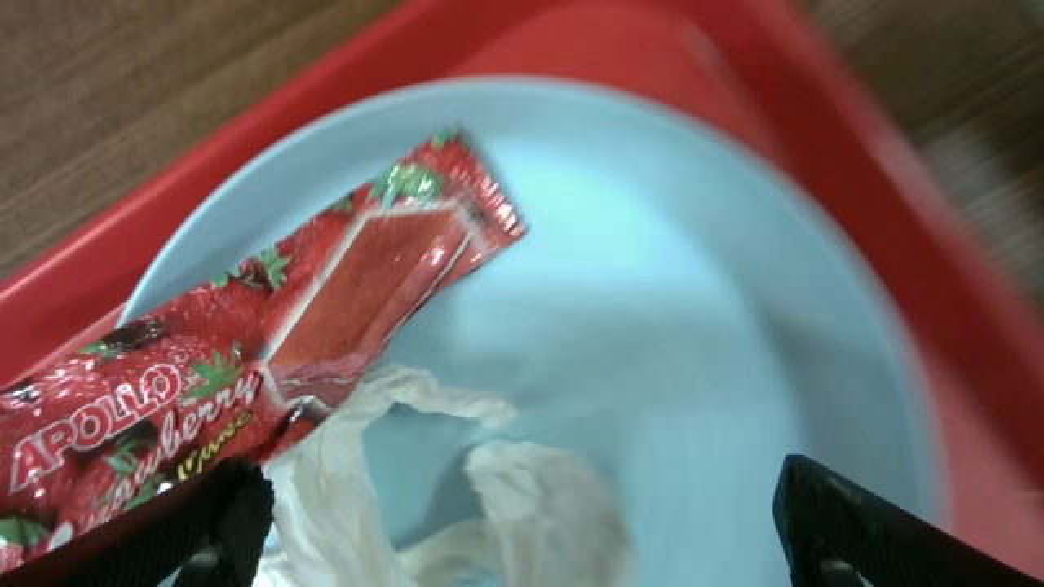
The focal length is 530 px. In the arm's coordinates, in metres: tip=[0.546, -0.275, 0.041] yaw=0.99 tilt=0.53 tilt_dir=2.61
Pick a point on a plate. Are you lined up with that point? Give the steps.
Plate: pixel (702, 326)
Going straight down, the gripper lands at: (523, 444)
Gap right in the picture ~ 0.043 m
Gap up in the picture ~ 0.029 m
Picture right, in the arm's axes = (cos(yaw), sin(yaw)) = (cos(0.99), sin(0.99)) = (0.549, 0.836)
Picture up, in the arm's axes = (-sin(yaw), cos(yaw)) = (-0.836, 0.549)
Move = gap right * picture right + gap up * picture up = 0.043 * (0.549, 0.836) + 0.029 * (-0.836, 0.549) = (-0.001, 0.052) m
New position = tip + move = (0.546, -0.275) + (-0.001, 0.052) = (0.545, -0.223) m
Length of the move = sqrt((-0.001)**2 + 0.052**2) = 0.052 m
Lined up (within 0.02 m)? 0.052 >= 0.02, so no
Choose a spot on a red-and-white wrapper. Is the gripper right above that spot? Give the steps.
Red-and-white wrapper: pixel (279, 341)
Going straight down, the gripper lands at: (523, 444)
Gap right in the picture ~ -0.050 m
Gap up in the picture ~ 0.025 m
Picture right, in the arm's axes = (cos(yaw), sin(yaw)) = (cos(0.99), sin(0.99)) = (0.549, 0.836)
Picture up, in the arm's axes = (-sin(yaw), cos(yaw)) = (-0.836, 0.549)
Move = gap right * picture right + gap up * picture up = -0.050 * (0.549, 0.836) + 0.025 * (-0.836, 0.549) = (-0.048, -0.028) m
New position = tip + move = (0.546, -0.275) + (-0.048, -0.028) = (0.498, -0.303) m
Length of the move = sqrt((-0.048)**2 + (-0.028)**2) = 0.056 m
Lined up (within 0.02 m)? 0.056 >= 0.02, so no
